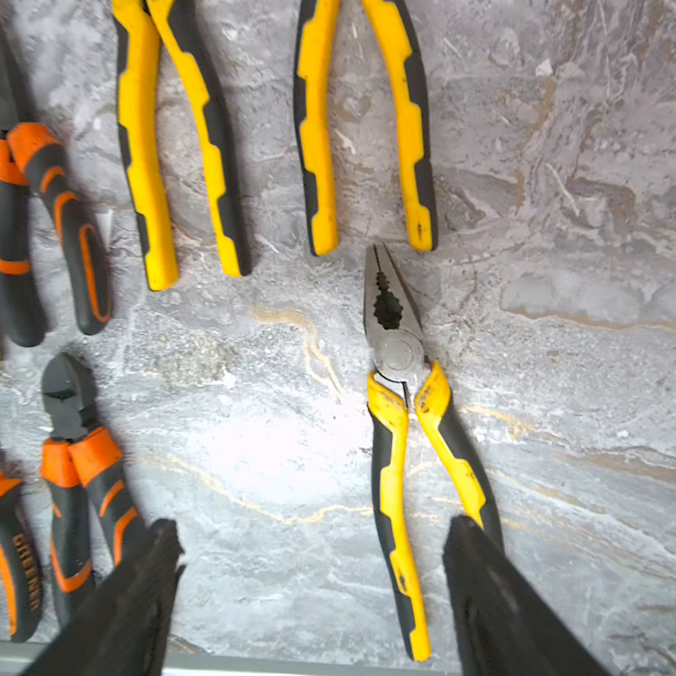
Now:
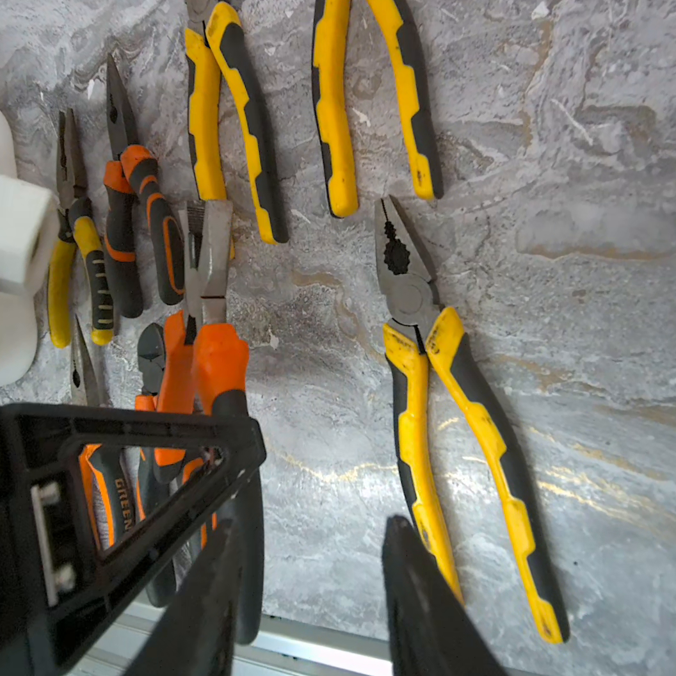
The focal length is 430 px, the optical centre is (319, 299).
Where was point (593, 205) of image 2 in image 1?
[573, 273]
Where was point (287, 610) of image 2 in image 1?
[240, 649]
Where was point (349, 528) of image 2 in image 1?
[312, 567]
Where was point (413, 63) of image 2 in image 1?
[419, 101]
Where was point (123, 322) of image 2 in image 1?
[13, 347]
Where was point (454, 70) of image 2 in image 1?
[452, 111]
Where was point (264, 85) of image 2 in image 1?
[222, 77]
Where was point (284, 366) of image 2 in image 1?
[241, 407]
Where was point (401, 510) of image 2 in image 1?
[368, 548]
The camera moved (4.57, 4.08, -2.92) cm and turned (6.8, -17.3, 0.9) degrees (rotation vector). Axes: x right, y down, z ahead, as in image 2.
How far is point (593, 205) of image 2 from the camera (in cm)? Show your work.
Same point in image 1: (573, 273)
Lens distortion: small
Without the rotation = (573, 273) rotated by (-6.8, 17.3, -0.9) degrees = (794, 318)
Shift in x = 794 − 593 = 201 px
Pixels from centre = 794 − 319 = 475 px
Depth = (focal length × move right − pixels from centre × move ahead) ÷ shift = (430 × 4.57 − 475 × (-2.92)) ÷ 201 = (1965.1 − (-1387)) ÷ 201 = 3352.1 ÷ 201 = 16.7 cm
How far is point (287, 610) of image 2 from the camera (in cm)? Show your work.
Same point in image 1: (240, 649)
Lens distortion: small, but non-square pixels can throw off triangulation
Depth ≈ 24.2 cm
